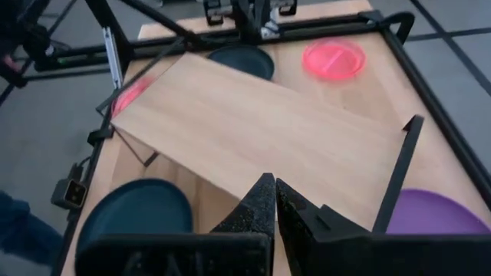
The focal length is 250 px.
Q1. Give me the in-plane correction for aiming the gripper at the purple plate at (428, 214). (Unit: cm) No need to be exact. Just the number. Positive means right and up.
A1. +28, -20

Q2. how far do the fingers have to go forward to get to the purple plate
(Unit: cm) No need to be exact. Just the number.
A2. 23

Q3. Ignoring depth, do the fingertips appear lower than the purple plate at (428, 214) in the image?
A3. no

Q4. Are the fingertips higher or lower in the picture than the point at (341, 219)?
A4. higher

